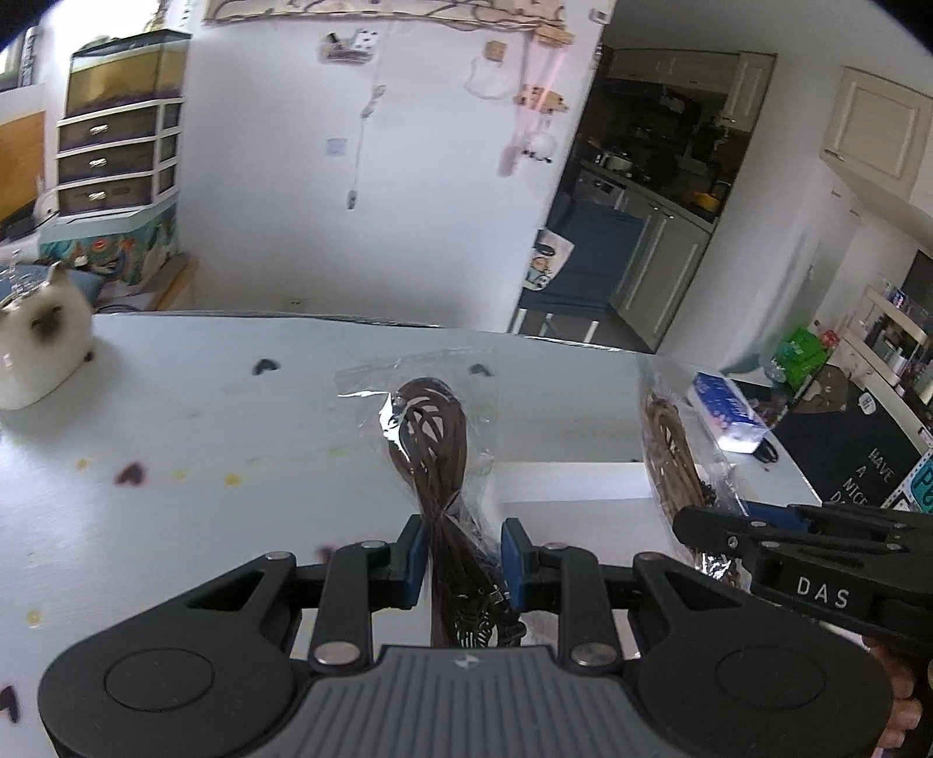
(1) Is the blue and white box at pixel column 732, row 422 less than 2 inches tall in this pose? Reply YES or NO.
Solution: NO
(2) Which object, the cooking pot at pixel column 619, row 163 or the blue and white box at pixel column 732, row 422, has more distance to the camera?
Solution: the cooking pot
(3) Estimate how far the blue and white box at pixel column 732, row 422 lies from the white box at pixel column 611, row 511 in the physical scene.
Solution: 10.4 inches
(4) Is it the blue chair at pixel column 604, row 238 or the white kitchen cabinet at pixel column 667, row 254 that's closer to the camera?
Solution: the blue chair
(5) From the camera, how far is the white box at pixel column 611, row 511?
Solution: 16.1 inches
